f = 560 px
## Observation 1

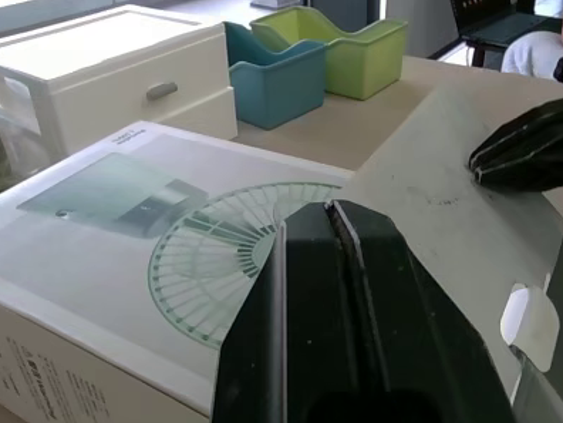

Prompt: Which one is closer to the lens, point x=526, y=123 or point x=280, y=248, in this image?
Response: Point x=280, y=248

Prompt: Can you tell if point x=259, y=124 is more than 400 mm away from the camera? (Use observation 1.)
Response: Yes

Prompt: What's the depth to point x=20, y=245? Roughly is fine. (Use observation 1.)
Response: 236 mm

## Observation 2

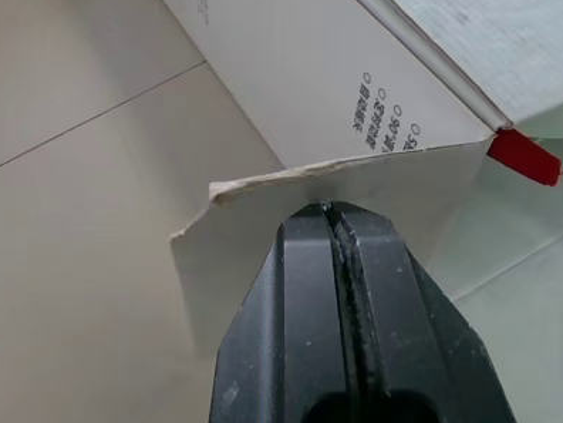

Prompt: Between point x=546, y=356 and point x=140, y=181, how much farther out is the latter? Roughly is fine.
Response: 29 mm

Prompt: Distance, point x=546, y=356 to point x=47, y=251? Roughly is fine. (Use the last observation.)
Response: 144 mm

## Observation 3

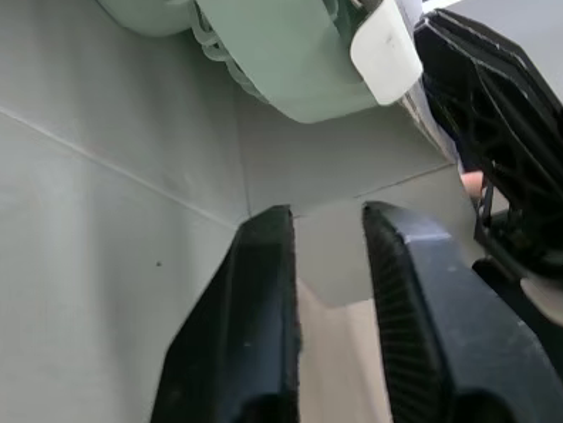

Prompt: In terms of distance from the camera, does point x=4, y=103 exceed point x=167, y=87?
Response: No

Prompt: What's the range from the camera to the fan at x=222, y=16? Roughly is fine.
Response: 127 mm

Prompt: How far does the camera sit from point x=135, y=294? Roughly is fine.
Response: 142 mm

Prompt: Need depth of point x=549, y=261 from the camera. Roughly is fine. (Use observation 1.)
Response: 200 mm

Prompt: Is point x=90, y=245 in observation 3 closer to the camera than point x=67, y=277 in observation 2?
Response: Yes

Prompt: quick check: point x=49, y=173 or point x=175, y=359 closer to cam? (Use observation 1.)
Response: Point x=175, y=359

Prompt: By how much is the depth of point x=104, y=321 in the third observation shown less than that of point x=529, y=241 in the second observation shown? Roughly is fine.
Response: 46 mm

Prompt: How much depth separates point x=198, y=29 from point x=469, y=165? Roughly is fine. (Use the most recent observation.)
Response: 44 mm

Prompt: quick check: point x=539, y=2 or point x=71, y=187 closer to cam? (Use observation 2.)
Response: Point x=539, y=2

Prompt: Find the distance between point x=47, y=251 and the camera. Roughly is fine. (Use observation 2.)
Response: 165 mm

